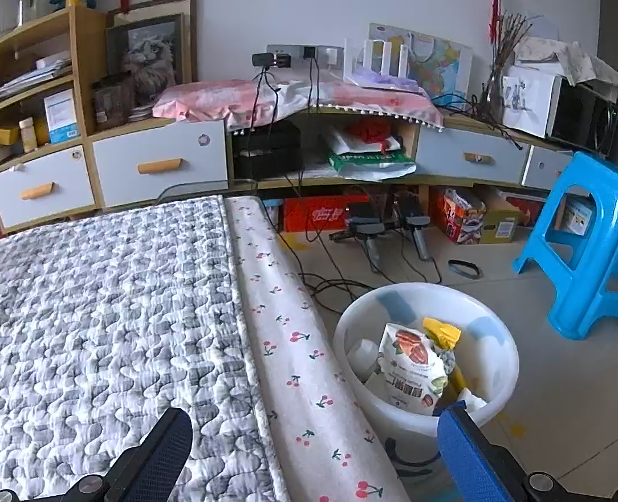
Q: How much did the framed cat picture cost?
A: The photo cannot show the price of the framed cat picture, so it is not possible to tell.
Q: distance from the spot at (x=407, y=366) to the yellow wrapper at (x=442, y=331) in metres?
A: 0.058
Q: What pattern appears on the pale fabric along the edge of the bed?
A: The pale fabric is printed with small red cherries.
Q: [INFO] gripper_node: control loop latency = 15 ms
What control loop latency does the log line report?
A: The log line reports a control loop latency of 15 ms.
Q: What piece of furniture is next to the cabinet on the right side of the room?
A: A blue plastic stool stands next to the cabinet on the right.
